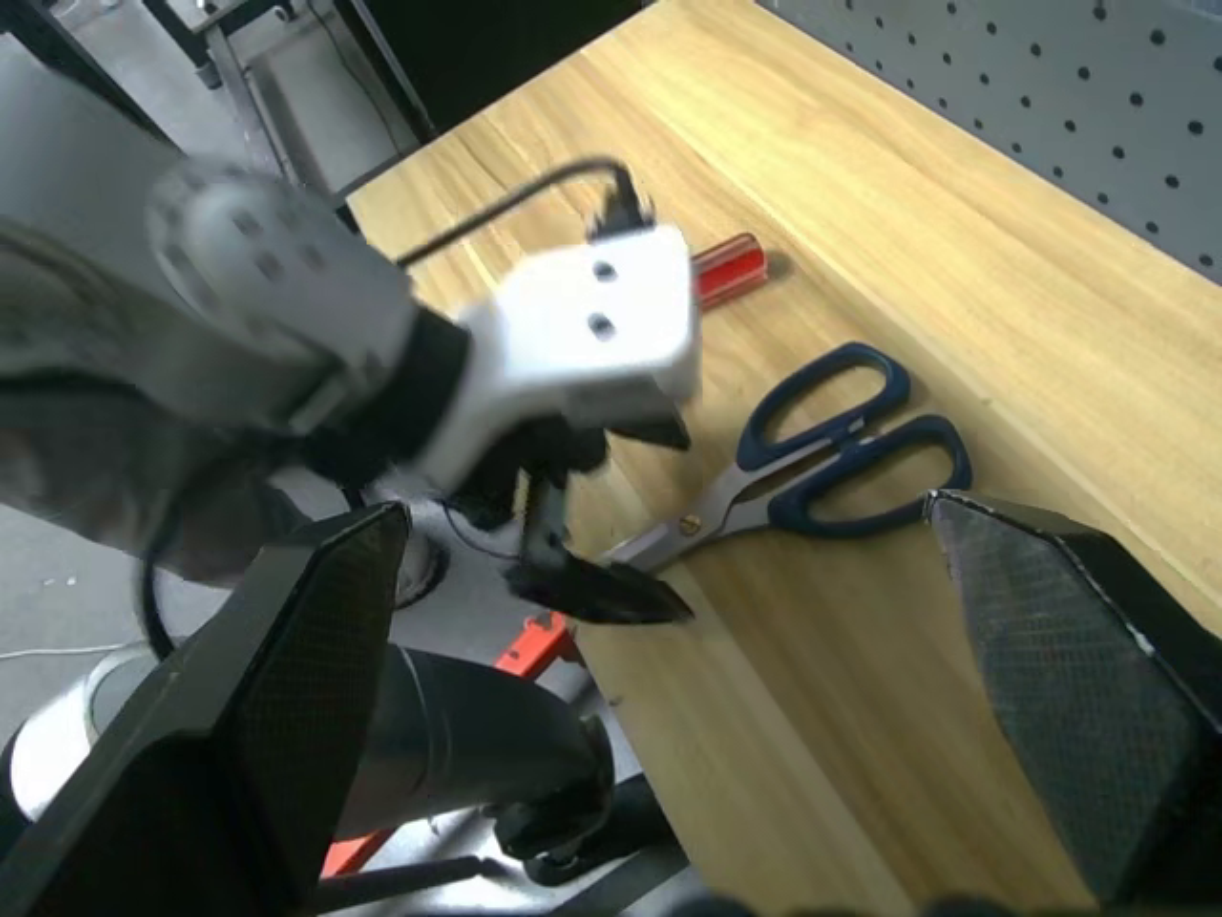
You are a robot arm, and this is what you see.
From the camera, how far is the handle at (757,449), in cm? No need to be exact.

31 centimetres

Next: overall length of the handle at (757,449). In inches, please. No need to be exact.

3 inches

